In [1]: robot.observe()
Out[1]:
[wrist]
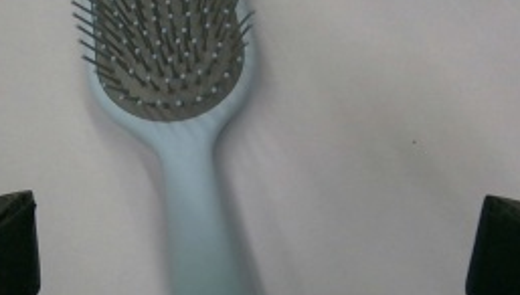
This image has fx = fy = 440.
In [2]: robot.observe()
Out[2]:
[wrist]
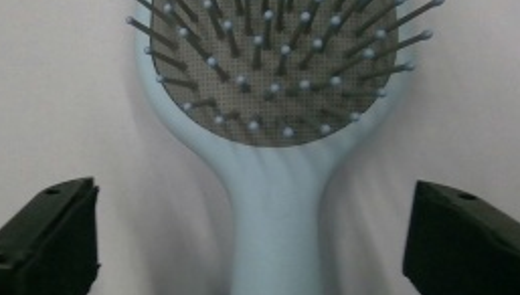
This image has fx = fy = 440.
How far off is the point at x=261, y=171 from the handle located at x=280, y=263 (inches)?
around 0.9 in

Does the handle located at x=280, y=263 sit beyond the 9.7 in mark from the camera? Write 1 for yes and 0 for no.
0

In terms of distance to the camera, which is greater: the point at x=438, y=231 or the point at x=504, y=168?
the point at x=504, y=168

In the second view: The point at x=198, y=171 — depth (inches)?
around 4.9 in

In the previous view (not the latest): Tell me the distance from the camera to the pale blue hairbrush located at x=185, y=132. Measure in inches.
around 7.1 in

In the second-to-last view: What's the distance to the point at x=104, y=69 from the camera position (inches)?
around 6.8 in

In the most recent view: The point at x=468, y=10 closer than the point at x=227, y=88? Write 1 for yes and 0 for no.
0

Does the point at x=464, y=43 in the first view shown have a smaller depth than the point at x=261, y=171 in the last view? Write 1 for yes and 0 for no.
0

